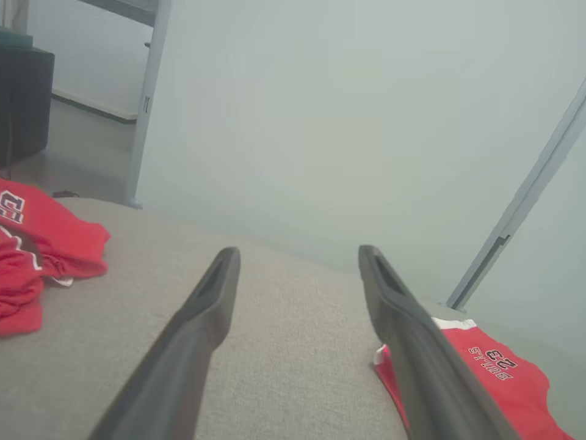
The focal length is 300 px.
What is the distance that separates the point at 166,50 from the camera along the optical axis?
679 millimetres

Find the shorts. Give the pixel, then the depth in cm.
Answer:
(499, 373), 37.2 cm

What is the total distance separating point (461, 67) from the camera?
66.8 cm

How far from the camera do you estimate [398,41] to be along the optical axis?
65.5 cm

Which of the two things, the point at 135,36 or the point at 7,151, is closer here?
the point at 7,151

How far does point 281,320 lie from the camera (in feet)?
1.105

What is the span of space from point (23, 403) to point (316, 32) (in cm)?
73.7

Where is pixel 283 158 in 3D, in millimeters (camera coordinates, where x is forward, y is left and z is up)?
(752, 23, 151)

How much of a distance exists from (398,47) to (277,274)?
1.867ft

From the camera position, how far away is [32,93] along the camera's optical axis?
1273 mm

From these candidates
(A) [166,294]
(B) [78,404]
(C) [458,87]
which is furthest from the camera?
(C) [458,87]

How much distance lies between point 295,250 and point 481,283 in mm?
566

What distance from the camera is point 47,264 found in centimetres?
26.9

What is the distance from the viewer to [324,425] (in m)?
0.236

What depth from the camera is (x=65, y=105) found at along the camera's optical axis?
2622 mm

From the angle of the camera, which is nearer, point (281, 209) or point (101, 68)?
point (281, 209)

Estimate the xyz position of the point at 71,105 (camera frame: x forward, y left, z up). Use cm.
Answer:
(268.4, 195.2, 100.8)

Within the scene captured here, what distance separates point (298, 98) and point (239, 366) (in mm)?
605
